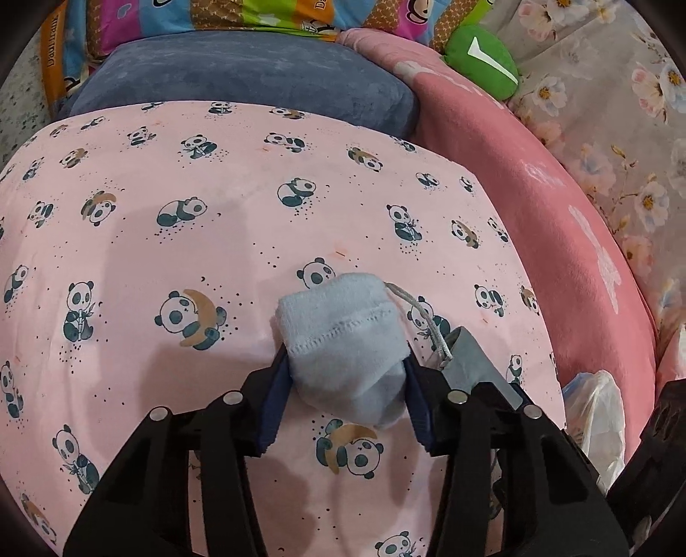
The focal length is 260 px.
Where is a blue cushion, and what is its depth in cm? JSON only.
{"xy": [305, 74], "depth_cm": 36.8}
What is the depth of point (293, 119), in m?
0.228
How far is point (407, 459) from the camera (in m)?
0.115
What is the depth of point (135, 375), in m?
0.089
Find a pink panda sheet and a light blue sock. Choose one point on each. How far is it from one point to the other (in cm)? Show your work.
Pink panda sheet: at (158, 231), depth ≈ 12.7 cm
Light blue sock: at (341, 331), depth ≈ 9.0 cm
Offset in the image plane ≈ 11.9 cm
Depth offset = 12.7 - 9.0 = 3.7 cm
Distance = sqrt(offset in the image plane^2 + depth offset^2) = sqrt(11.9^2 + 3.7^2) = 12.5 cm
